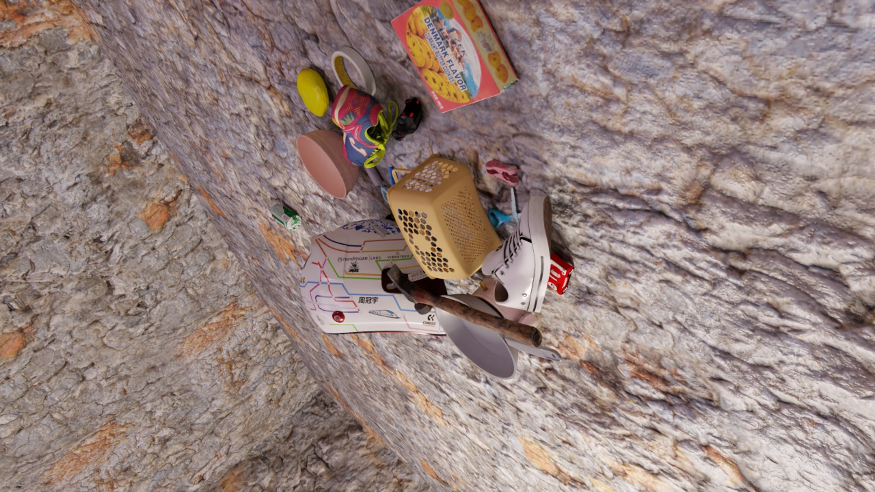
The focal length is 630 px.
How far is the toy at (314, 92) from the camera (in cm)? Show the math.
Edges: (303, 69), (322, 116)
Physical span parallel to the image plane: about 9.8 cm
Span in the image = sqrt((322 - 303)^2 + (116 - 69)^2) = 51 px
Depth = focal length * physical span / span in the image = 630 * 9.8 / 51 = 121.1 cm
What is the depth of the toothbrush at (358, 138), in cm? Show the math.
Edges: (374, 97), (374, 185)
Physical span parallel to the image plane: about 17.3 cm
Span in the image = 185 - 97 = 88 px
Depth = focal length * physical span / span in the image = 630 * 17.3 / 88 = 123.9 cm
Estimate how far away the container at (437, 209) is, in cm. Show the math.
Edges: (417, 165), (472, 275)
Physical span parallel to the image plane: about 20.5 cm
Span in the image = sqrt((472 - 417)^2 + (275 - 165)^2) = 123 px
Depth = focal length * physical span / span in the image = 630 * 20.5 / 123 = 105.0 cm
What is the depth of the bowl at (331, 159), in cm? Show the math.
Edges: (307, 132), (344, 197)
Physical span parallel to the image plane: about 15.2 cm
Span in the image = sqrt((344 - 307)^2 + (197 - 132)^2) = 75 px
Depth = focal length * physical span / span in the image = 630 * 15.2 / 75 = 127.7 cm
